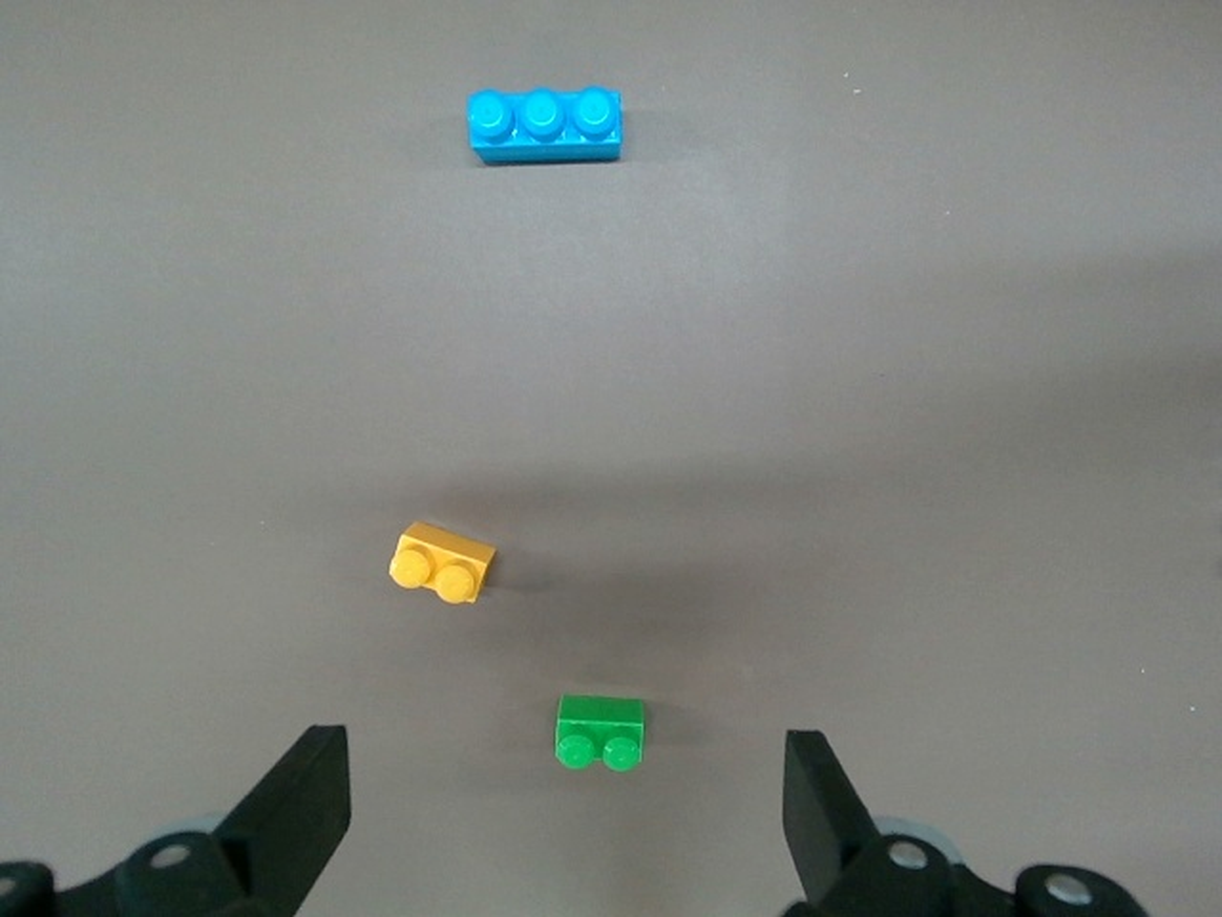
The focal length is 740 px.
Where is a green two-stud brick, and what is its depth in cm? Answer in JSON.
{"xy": [600, 732], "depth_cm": 52.7}
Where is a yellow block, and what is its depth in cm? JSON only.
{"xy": [442, 564], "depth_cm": 50.1}
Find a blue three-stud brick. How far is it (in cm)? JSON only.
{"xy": [545, 127], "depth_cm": 44.7}
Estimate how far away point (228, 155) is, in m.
0.490
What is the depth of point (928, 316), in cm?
51.5
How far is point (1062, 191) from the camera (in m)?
0.501
